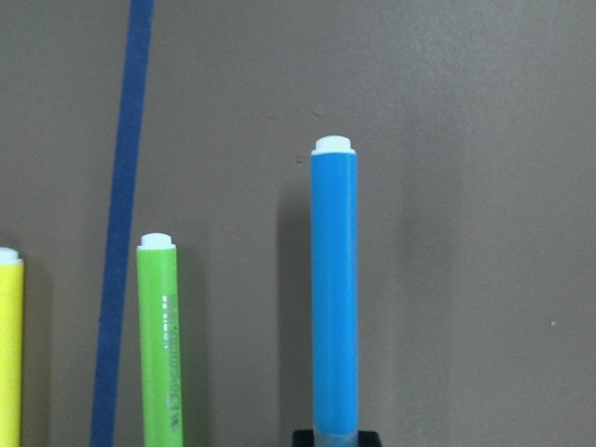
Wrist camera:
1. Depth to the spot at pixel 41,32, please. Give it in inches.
7.4 inches.
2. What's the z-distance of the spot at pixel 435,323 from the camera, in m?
0.181 meters.
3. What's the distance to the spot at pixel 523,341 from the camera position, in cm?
18.0 centimeters.
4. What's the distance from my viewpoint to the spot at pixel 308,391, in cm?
18.2 centimeters.
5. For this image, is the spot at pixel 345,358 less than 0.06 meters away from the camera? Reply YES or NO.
NO.
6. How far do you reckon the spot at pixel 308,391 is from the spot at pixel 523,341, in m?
0.093 meters.
